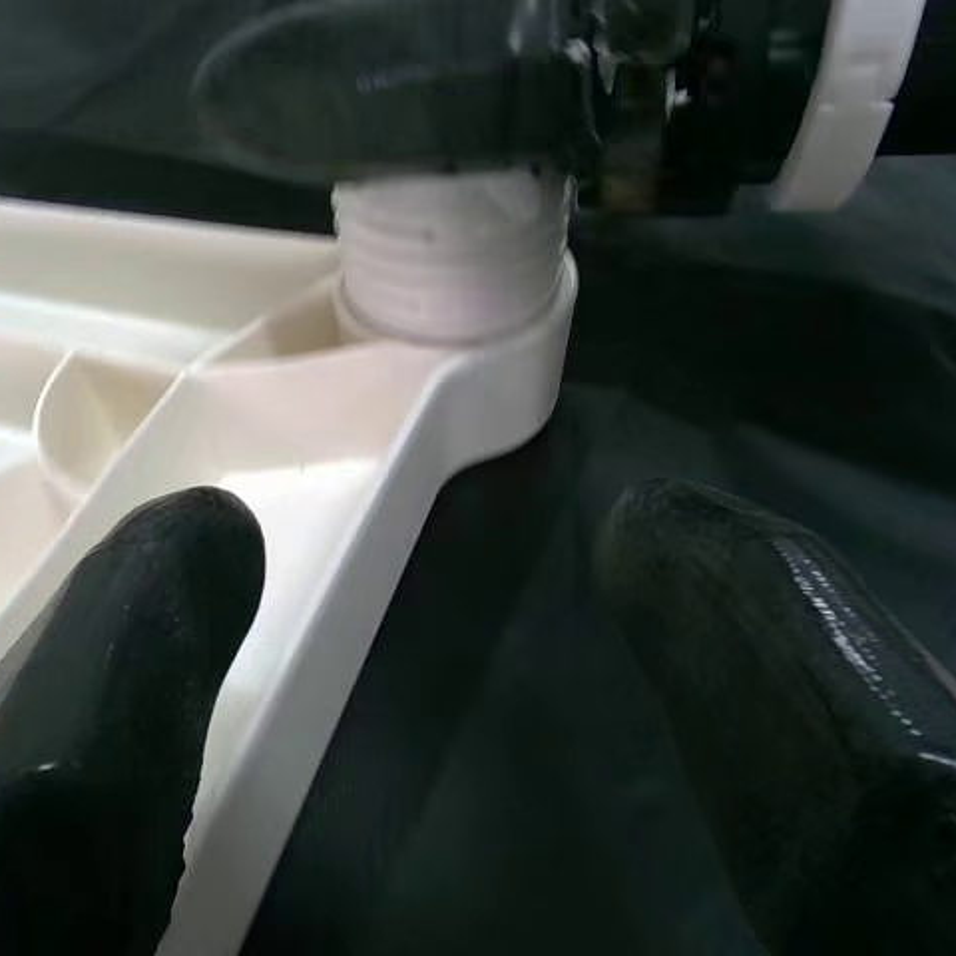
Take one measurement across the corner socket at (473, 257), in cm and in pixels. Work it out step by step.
Physical span ≈ 4.1 cm
Edge pixels: (339, 267), (564, 251)
Span in pixels = √((564 - 339)² + (267 - 251)²) = 226 px
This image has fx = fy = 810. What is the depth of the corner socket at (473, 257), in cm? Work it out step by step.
Depth = focal length · physical span / span in pixels = 810 · 4.1 / 226 = 14.7 cm
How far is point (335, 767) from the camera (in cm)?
12.9
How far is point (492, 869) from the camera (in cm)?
11.5
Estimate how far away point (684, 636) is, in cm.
8.0
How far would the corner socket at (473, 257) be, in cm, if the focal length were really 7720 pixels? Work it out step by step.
Depth = focal length · physical span / span in pixels = 7720 · 4.1 / 226 = 140.1 cm
